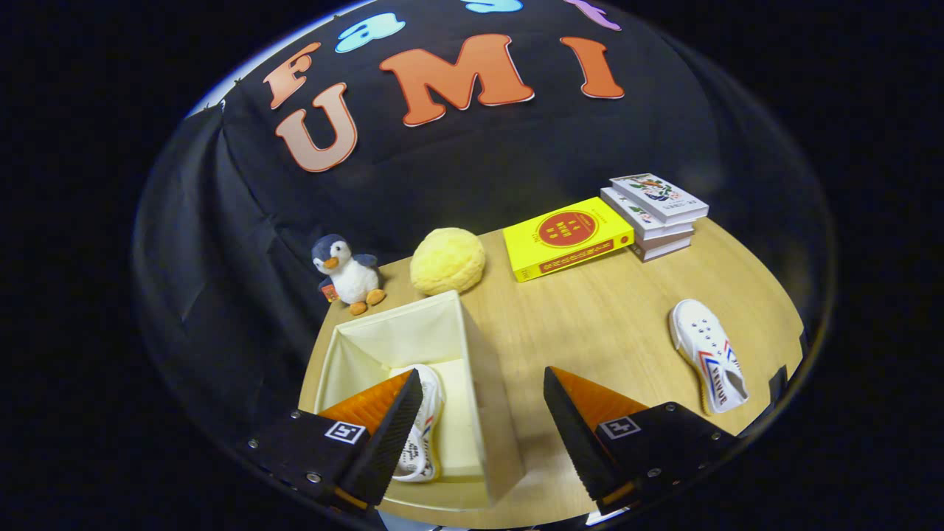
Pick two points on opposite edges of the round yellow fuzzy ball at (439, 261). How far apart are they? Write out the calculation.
Actual span: about 15.8 cm
Endpoints: (409, 264), (485, 257)
Span in the image = sqrt((485 - 409)^2 + (264 - 257)^2) = 76 px
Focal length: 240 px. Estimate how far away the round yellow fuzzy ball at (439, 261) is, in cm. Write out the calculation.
Distance from the camera = focal length * actual span / span in the image = 240 * 15.8 / 76 = 49.9 cm
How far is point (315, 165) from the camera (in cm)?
57.5
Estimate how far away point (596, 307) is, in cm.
38.4
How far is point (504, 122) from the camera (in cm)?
51.7
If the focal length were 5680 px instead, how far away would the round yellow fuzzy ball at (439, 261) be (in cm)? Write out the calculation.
Distance from the camera = focal length * actual span / span in the image = 5680 * 15.8 / 76 = 1180.8 cm
